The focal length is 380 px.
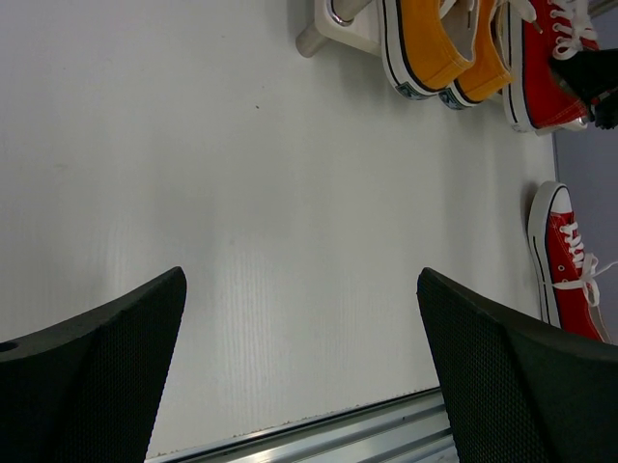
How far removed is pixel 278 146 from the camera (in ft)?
1.20

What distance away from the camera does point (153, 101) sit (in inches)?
12.08

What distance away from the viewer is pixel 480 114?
550 mm

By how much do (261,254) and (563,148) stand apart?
670mm

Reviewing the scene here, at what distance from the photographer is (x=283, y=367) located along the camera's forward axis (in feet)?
1.14

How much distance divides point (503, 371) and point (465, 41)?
1.081 feet

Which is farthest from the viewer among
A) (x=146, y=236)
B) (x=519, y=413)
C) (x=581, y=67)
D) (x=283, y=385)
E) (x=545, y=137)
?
(x=545, y=137)

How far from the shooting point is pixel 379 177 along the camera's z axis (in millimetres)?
431

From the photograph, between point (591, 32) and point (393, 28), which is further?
point (591, 32)

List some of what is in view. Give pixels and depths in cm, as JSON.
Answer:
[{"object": "orange toes", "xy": [435, 43], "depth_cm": 31.9}, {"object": "loose red shoe", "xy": [565, 265], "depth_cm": 55.0}, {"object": "shelf post", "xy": [311, 40], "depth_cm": 37.1}, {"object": "table", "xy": [301, 280], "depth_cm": 36.5}, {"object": "shelved red shoe", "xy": [546, 68], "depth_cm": 43.2}]

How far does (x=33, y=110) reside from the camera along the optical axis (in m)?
0.26

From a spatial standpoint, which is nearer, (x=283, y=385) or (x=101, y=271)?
(x=101, y=271)

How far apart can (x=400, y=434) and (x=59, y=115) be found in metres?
0.44

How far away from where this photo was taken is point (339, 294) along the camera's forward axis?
0.39 m

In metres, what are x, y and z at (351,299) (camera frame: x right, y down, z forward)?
(0.044, 0.068, 0.395)

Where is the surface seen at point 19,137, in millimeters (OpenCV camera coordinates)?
(-200, -66, 258)

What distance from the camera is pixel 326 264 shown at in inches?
15.05

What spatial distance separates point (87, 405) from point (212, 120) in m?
0.29
